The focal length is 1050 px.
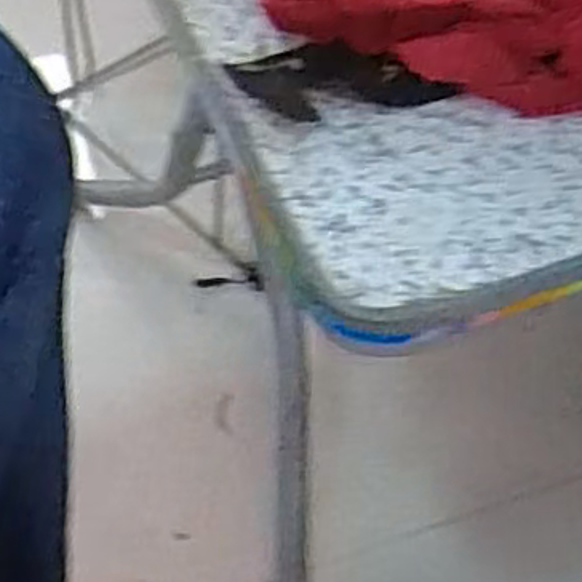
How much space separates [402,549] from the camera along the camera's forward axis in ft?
2.274

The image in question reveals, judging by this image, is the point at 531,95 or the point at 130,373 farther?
the point at 130,373

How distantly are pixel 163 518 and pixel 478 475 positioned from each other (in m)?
0.215

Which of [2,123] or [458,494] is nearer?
[2,123]

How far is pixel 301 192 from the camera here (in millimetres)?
296

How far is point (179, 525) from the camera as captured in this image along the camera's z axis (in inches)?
27.85

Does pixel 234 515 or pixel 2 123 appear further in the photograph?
pixel 234 515

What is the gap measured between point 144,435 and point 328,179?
494 mm

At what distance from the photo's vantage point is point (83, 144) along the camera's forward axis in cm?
99.5

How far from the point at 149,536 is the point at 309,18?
0.467 meters

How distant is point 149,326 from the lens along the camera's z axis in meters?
0.828

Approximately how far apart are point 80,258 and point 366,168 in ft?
1.970

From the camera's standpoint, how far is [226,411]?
30.36 inches

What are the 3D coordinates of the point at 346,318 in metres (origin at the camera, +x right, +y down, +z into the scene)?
(0.014, 0.007, 0.276)

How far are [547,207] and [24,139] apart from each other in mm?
165

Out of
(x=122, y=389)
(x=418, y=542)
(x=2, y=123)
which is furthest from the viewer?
(x=122, y=389)

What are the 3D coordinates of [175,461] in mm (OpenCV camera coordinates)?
(-82, 120, 745)

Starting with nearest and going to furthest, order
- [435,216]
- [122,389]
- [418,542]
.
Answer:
1. [435,216]
2. [418,542]
3. [122,389]

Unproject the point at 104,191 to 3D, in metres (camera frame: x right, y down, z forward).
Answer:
(-0.150, -0.081, 0.838)

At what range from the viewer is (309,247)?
0.940ft

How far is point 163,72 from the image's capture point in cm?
99.5

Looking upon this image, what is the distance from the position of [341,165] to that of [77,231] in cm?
60.4

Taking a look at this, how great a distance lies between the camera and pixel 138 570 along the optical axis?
0.687 metres
